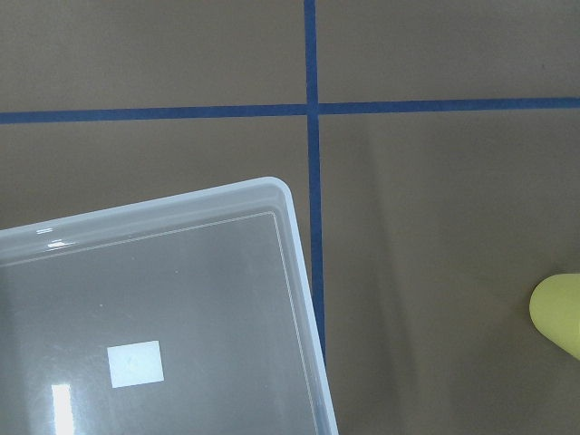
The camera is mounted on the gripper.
> Let me know the depth of the spot at (297, 86). Reply in plain English.
Seen from the camera, the spot at (297, 86) lies at a depth of 0.388 m.
> From the camera, how far is the spot at (534, 207)? Reply in plain English.
The range from the camera to the spot at (534, 207) is 0.382 m.
> I need to know if the spot at (93, 131) is closer than 0.5 m to the camera.
Yes
> Could you estimate how far the spot at (116, 107) is from the camera? Reply in plain English.
In this image, the depth of the spot at (116, 107) is roughly 0.387 m.
> depth of the spot at (165, 159)
Reply in plain English.
The spot at (165, 159) lies at roughly 0.385 m from the camera.
> What's the 3D distance the spot at (112, 386) to the spot at (165, 159)? Reply in plain English.
Measured in 3D, the distance from the spot at (112, 386) to the spot at (165, 159) is 0.207 m.
> Distance of the spot at (420, 394) from the lens? Reply in plain English.
By my estimate, the spot at (420, 394) is 0.374 m from the camera.
